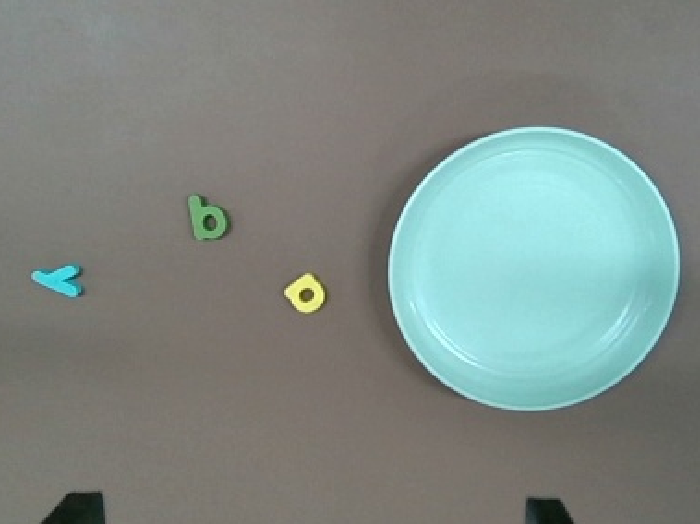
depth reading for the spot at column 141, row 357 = 54.2 centimetres
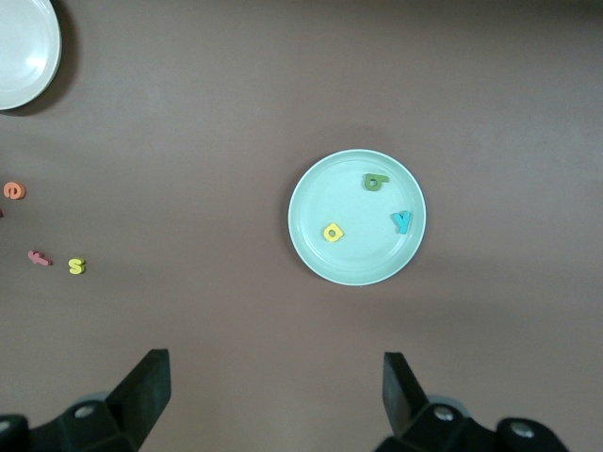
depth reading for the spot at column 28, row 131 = 53.6 centimetres
